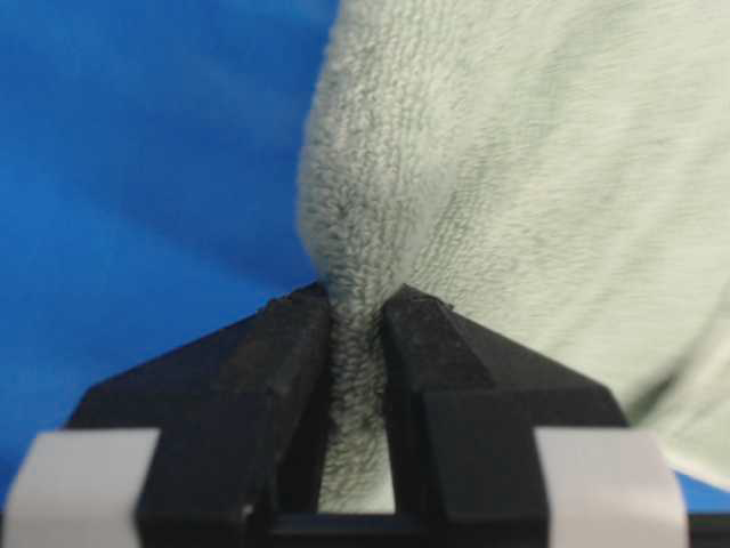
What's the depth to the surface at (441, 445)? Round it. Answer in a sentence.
Along the camera's viewing axis, the surface at (441, 445) is 0.08 metres out.
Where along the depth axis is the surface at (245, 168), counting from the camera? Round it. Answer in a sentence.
The camera is separated from the surface at (245, 168) by 0.28 metres.
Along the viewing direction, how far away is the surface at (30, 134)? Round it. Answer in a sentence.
From where the picture was taken, the surface at (30, 134) is about 0.28 metres away.
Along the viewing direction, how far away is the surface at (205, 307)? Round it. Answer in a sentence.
From the viewpoint of this photo, the surface at (205, 307) is 0.30 metres away.
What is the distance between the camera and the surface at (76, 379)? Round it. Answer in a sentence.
The surface at (76, 379) appears at a camera distance of 0.31 metres.
